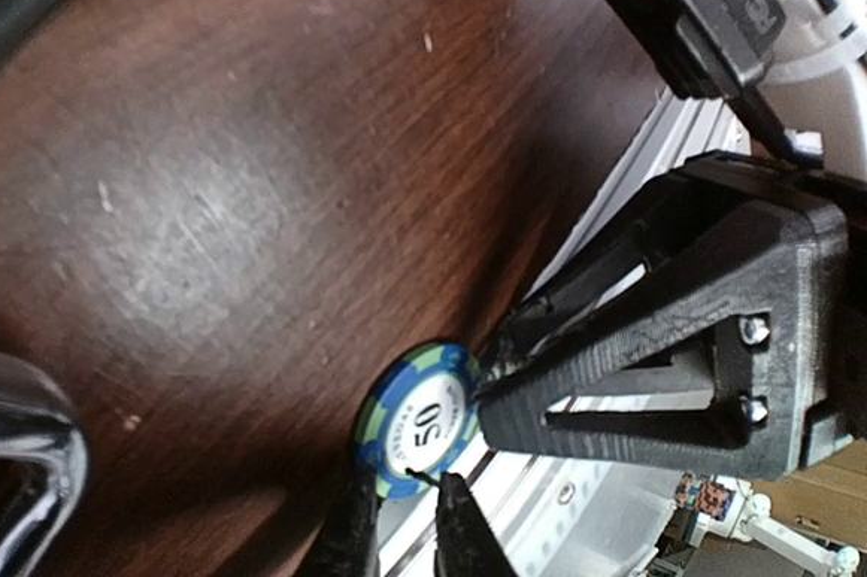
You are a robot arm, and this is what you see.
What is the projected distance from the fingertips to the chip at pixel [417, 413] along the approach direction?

0.017 m

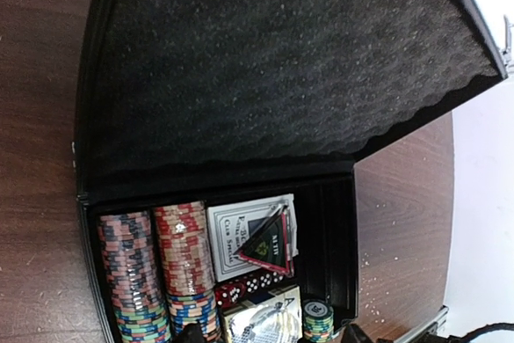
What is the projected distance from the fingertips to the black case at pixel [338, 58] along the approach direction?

0.090 m

